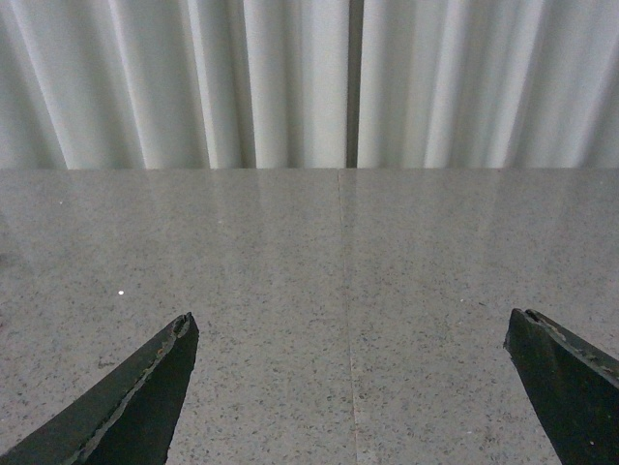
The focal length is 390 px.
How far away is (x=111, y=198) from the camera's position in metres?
0.560

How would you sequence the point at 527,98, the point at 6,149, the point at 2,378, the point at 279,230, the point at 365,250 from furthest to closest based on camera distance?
the point at 6,149 → the point at 527,98 → the point at 279,230 → the point at 365,250 → the point at 2,378

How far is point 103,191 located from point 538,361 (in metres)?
0.620

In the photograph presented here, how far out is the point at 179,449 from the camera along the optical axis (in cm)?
23.9

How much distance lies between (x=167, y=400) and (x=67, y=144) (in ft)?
2.369

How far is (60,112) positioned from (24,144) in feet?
0.396

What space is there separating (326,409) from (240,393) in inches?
2.45

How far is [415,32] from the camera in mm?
584

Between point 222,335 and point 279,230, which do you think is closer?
point 222,335

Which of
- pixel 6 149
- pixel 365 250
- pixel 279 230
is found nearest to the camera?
pixel 365 250

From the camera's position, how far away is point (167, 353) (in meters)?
0.081

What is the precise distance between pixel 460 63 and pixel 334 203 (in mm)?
300

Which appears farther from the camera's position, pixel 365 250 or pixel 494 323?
pixel 365 250

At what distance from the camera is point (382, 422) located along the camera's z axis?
25.4cm

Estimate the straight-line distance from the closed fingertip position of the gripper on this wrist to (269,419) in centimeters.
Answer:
18.9

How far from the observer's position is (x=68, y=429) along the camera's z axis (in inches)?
2.43

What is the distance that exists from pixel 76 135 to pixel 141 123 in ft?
0.408

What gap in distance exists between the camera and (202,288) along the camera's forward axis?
37.7 cm

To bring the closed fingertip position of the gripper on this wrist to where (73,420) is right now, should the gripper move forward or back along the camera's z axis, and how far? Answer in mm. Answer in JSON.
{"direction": "back", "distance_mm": 37}

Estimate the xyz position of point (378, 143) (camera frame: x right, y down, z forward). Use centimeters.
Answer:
(11.8, -16.0, 66.0)

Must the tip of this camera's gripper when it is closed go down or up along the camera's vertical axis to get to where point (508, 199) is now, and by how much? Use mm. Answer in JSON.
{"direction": "up", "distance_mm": 77}

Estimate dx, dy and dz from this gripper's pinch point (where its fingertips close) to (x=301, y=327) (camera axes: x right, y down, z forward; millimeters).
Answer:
(-15, 55, 229)

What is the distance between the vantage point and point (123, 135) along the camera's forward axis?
695 mm

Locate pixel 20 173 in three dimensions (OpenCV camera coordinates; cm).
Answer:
(-49.1, -10.7, 64.7)

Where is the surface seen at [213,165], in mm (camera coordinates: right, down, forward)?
(-172, -128, 685)

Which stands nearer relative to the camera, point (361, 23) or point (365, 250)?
point (365, 250)

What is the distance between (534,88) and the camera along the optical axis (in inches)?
24.57
